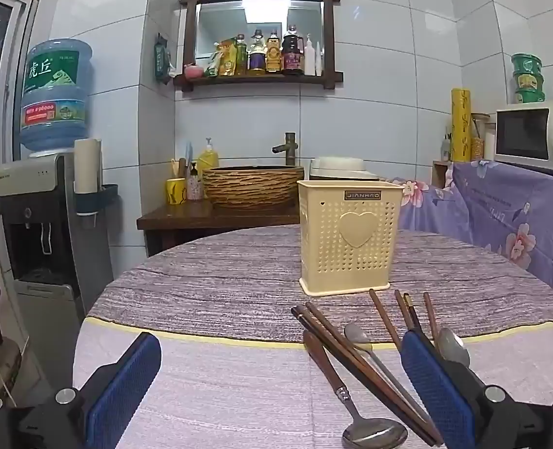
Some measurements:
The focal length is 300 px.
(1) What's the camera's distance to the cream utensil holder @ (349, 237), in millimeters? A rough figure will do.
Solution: 398
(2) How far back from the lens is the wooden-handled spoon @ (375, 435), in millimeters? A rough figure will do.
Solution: 165
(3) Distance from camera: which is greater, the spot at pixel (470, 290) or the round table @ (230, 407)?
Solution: spot at pixel (470, 290)
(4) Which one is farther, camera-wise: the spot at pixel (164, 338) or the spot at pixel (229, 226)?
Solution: spot at pixel (229, 226)
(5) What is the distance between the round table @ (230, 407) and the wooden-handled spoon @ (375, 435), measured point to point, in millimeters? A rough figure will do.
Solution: 119
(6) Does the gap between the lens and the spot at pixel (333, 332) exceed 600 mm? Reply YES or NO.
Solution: NO
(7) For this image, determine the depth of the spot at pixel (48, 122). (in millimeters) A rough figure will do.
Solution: 712
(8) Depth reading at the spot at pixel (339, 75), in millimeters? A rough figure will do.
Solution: 1263
